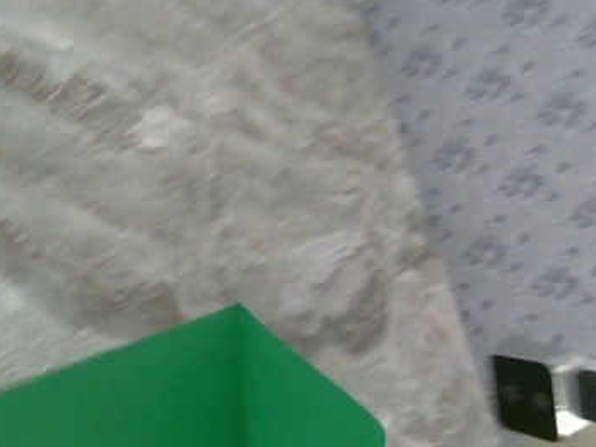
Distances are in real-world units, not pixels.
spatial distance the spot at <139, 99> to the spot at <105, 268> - 123 mm.
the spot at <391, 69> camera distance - 808 mm.
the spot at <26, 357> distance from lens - 324 mm.
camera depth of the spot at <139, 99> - 443 mm.
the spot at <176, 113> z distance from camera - 465 mm.
